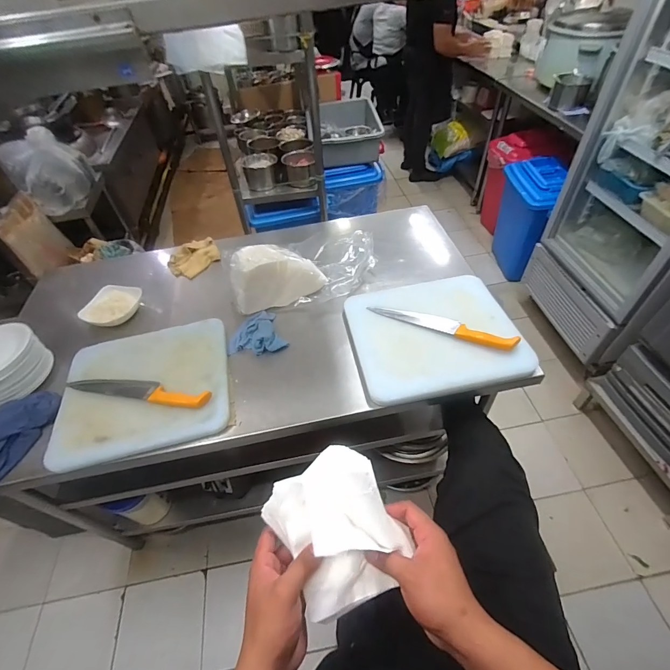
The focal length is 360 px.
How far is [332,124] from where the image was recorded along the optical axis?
238.1cm

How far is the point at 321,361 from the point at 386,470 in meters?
0.666

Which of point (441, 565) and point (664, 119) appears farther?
point (664, 119)

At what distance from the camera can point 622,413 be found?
1420mm

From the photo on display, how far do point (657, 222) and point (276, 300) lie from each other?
1.399 meters

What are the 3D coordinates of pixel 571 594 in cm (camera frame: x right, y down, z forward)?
(82.3, 90.4, 125.5)

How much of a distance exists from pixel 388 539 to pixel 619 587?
1386 millimetres

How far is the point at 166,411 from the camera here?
0.800m

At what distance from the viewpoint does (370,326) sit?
92.3cm

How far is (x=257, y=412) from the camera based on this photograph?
0.829m

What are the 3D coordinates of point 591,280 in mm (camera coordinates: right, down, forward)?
(1096, -233, 1541)

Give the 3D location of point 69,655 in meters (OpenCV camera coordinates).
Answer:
(-0.897, 1.082, 1.217)

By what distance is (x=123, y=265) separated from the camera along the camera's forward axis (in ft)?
5.155

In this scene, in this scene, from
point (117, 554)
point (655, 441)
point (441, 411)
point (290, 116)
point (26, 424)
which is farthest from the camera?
point (290, 116)

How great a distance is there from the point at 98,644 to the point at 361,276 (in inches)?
60.01

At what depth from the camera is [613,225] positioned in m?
1.545

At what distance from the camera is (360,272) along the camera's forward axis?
3.564ft

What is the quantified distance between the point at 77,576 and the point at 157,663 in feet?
1.650

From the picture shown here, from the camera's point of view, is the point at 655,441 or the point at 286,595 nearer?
the point at 286,595

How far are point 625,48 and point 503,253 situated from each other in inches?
42.52

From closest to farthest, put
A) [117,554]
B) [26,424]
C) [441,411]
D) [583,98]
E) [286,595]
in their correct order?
[286,595] < [26,424] < [441,411] < [117,554] < [583,98]

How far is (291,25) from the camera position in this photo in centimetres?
126.4
